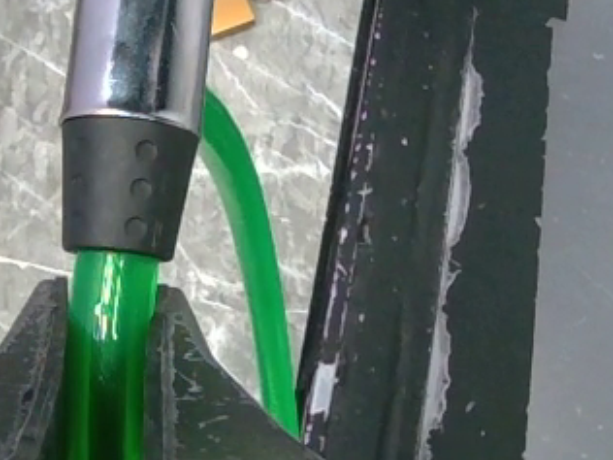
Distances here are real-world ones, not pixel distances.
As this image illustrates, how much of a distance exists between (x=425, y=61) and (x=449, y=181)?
0.086m

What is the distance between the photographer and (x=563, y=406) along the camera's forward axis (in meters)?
0.499

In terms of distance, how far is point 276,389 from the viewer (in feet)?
0.790

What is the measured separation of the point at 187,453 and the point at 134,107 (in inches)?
2.23

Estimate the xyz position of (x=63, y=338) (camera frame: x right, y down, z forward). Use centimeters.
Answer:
(-3.3, 1.5, 11.2)

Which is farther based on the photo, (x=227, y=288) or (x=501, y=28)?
(x=501, y=28)

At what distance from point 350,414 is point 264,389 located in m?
0.248

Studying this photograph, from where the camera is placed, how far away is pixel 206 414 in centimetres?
8.8

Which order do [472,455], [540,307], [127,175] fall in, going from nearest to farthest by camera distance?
[127,175], [472,455], [540,307]

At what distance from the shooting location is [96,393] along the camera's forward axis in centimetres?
11.3

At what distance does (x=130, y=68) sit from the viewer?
118 mm

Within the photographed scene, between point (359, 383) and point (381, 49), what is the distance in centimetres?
22.1

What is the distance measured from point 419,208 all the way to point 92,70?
42.2 centimetres

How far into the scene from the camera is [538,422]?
0.493 m

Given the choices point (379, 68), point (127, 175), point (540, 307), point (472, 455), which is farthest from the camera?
point (379, 68)

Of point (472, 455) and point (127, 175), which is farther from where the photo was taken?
point (472, 455)

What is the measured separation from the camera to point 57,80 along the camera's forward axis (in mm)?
522

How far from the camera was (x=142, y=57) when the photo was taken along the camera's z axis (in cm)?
11.8

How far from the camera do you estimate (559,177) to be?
21.63 inches

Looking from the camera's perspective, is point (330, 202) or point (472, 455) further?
point (330, 202)

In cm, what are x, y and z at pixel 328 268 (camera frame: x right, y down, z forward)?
(1.1, 2.3, 51.0)

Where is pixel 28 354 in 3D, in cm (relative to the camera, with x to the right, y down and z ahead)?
(-3.5, 1.6, 10.3)

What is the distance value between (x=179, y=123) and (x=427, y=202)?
1.378 feet
